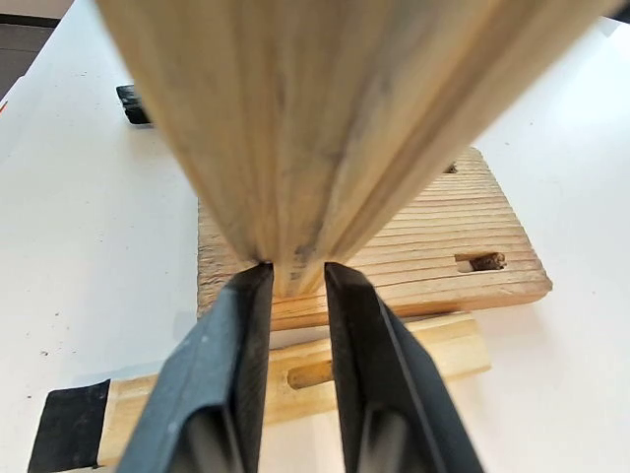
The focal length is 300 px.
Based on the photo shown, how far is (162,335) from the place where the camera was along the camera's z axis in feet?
0.559

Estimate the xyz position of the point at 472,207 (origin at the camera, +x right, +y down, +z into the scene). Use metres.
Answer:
(0.113, -0.032, 0.209)

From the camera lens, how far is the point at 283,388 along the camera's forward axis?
143 mm

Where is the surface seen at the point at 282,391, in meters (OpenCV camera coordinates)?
(-0.014, 0.066, 0.143)

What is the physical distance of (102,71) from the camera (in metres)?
0.268

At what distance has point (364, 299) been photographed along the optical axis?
71 mm

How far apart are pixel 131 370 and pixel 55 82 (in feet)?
0.860

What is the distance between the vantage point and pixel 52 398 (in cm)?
13.6

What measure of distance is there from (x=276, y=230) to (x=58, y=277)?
0.575ft

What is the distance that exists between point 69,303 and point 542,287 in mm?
286

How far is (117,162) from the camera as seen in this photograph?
0.224m

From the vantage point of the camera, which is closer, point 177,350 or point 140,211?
point 177,350

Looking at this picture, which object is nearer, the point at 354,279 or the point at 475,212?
the point at 354,279

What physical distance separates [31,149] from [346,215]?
0.270 m

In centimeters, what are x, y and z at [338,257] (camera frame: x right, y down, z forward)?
(0.9, 0.1, 9.7)

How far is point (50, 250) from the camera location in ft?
0.610

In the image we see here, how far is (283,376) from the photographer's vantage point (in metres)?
0.146

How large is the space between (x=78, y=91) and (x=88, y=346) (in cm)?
22.3

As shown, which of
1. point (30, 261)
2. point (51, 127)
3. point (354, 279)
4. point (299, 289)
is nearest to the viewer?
point (354, 279)

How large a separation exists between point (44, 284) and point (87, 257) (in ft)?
0.085

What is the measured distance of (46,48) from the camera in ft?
0.903

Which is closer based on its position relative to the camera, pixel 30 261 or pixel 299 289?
pixel 299 289

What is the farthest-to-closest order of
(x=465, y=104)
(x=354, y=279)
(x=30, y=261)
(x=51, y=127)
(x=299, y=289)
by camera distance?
(x=51, y=127), (x=30, y=261), (x=299, y=289), (x=354, y=279), (x=465, y=104)
